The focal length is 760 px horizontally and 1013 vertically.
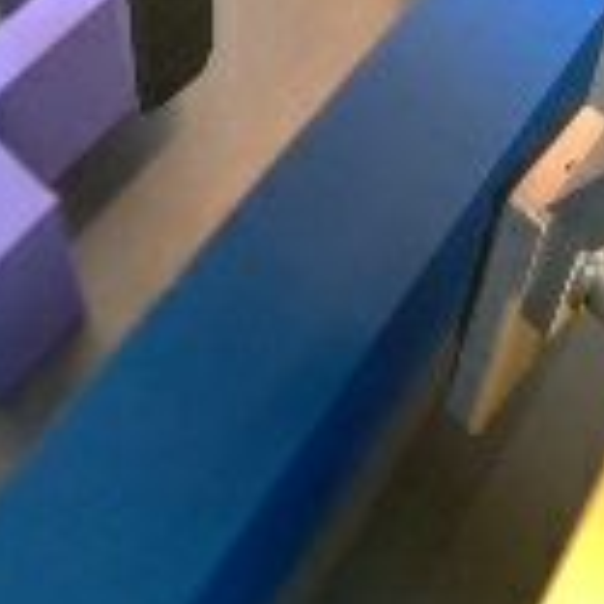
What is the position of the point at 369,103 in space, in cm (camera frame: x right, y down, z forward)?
(1.5, -3.2, 16.9)

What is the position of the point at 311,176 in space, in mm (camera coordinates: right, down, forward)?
(2, -19, 159)

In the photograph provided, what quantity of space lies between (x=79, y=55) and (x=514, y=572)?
0.144 m

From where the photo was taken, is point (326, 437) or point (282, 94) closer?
point (326, 437)

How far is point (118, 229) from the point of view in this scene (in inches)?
7.95

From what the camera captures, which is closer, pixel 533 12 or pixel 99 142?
pixel 533 12

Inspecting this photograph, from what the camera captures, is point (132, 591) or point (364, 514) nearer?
point (132, 591)

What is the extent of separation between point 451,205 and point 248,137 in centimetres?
7.9

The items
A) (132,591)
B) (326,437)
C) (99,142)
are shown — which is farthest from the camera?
(99,142)

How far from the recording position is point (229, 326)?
0.465 ft

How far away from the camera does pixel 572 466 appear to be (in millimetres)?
168

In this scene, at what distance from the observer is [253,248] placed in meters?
0.150

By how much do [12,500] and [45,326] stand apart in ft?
0.196

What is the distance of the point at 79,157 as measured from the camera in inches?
8.45

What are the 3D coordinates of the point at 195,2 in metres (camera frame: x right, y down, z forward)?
(-0.021, -0.044, 0.149)

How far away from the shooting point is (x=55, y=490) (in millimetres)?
126

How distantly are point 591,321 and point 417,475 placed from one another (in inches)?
2.14

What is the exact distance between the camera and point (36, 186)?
0.552 feet

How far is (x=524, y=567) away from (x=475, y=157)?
2.55 inches

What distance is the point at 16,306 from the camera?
0.169 meters

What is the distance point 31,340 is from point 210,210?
2.14 inches

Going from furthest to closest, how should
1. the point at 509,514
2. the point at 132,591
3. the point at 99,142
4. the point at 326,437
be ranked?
the point at 99,142 → the point at 509,514 → the point at 326,437 → the point at 132,591

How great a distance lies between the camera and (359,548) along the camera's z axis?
0.523 ft
